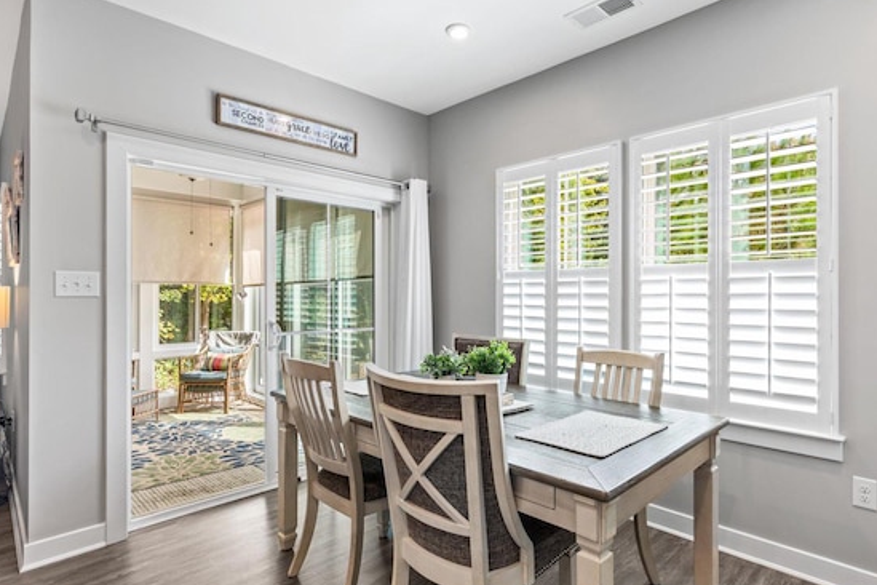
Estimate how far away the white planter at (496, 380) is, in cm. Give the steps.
Endpoints: (475, 377), (507, 377)
Real span ≈ 14.2 cm
Apparent span = 507 - 475 = 32 px
Focal length ≈ 510 px
Distance from the camera = focal length × real span / apparent span = 510 × 14.2 / 32 = 226.3 cm
